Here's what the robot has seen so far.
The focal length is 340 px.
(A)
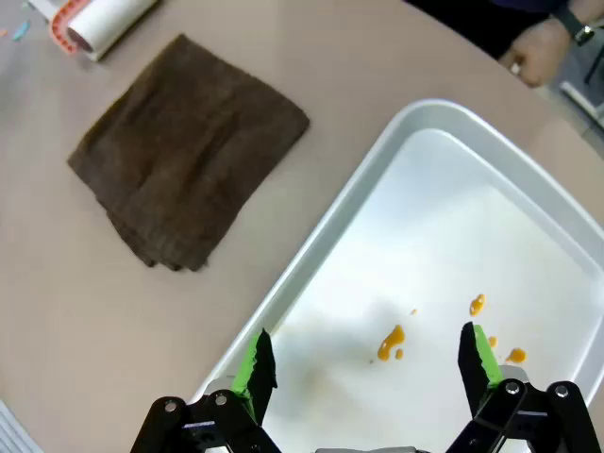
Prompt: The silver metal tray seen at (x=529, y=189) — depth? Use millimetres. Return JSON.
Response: {"answer_mm": 248}

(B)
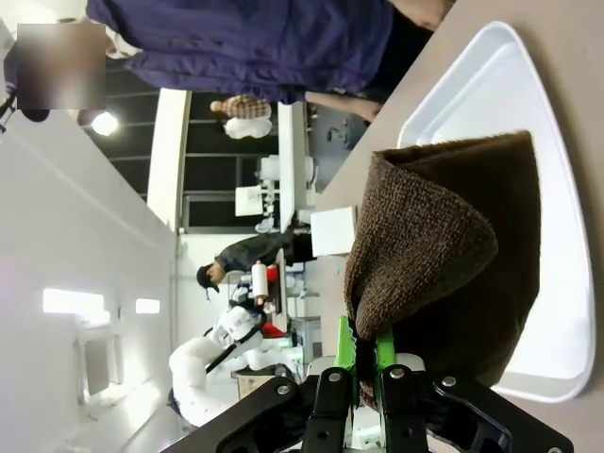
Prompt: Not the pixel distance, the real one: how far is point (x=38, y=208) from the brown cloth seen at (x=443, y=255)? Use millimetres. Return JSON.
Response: {"answer_mm": 2615}

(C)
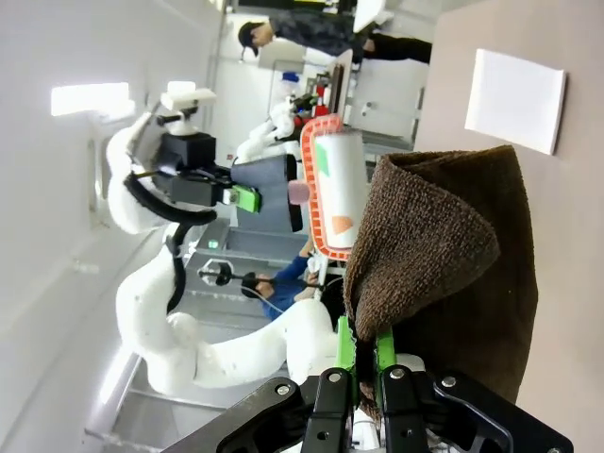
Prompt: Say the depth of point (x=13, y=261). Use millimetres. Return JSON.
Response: {"answer_mm": 1423}

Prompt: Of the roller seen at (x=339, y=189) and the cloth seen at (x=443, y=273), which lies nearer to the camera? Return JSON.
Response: {"answer": "cloth"}

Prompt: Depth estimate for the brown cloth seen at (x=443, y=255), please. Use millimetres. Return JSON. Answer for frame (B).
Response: {"answer_mm": 100}

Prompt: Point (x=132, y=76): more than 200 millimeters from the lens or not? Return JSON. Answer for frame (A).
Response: {"answer": true}

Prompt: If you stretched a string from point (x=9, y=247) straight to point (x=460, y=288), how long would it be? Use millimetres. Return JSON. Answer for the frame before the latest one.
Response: {"answer_mm": 2356}

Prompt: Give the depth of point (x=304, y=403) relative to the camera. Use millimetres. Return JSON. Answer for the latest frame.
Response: {"answer_mm": 94}

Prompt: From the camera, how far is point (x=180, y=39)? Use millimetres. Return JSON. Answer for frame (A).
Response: {"answer_mm": 275}

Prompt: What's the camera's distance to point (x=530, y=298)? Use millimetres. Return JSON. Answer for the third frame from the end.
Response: {"answer_mm": 238}

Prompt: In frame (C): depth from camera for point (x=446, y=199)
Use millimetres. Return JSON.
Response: {"answer_mm": 103}

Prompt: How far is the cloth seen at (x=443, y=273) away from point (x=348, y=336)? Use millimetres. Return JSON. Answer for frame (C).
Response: {"answer_mm": 43}

